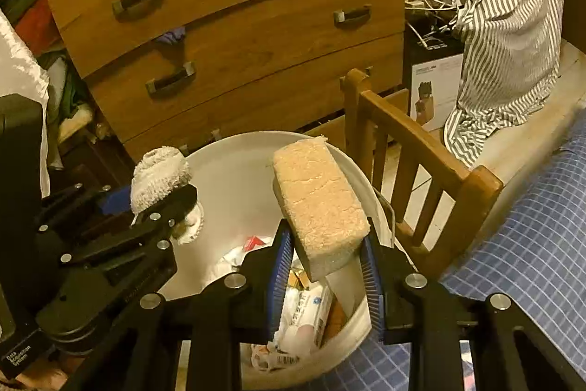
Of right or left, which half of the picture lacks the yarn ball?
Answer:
right
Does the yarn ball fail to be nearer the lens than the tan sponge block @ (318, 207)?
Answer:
yes
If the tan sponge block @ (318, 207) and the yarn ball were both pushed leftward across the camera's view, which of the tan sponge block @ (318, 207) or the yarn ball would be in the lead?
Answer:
the yarn ball
